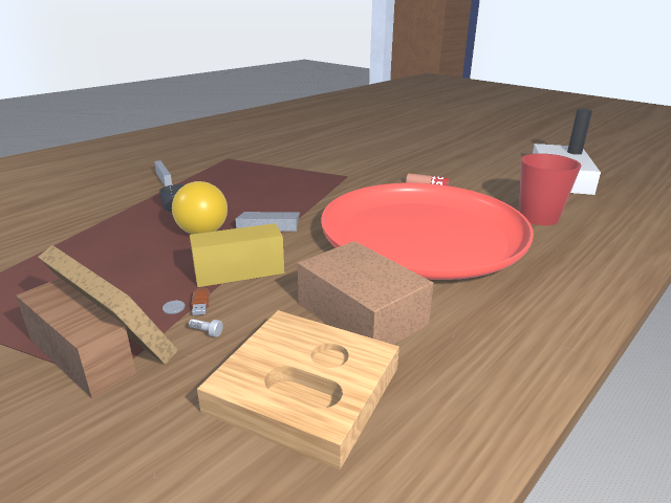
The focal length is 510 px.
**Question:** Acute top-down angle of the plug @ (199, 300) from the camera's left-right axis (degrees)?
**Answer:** 81

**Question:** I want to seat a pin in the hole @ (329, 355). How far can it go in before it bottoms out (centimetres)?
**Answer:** 0.7

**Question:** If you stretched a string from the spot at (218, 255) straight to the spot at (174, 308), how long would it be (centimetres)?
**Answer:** 6.9

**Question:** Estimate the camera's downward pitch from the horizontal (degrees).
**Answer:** 28

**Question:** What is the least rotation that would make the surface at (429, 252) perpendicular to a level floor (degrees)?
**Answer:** 90

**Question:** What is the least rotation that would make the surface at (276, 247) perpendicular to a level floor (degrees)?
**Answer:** 0

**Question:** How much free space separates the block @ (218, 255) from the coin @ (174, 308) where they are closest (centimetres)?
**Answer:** 3.0

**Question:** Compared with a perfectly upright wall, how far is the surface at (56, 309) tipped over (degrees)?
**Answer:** 90

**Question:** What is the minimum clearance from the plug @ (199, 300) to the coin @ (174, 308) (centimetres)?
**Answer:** 0.7

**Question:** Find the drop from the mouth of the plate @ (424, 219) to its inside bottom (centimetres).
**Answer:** 2.2

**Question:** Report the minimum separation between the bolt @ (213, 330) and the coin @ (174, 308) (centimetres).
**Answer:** 3.0

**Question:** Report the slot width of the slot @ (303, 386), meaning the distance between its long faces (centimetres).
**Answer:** 3.0

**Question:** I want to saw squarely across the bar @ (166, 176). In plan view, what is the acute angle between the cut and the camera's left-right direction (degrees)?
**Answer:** 28

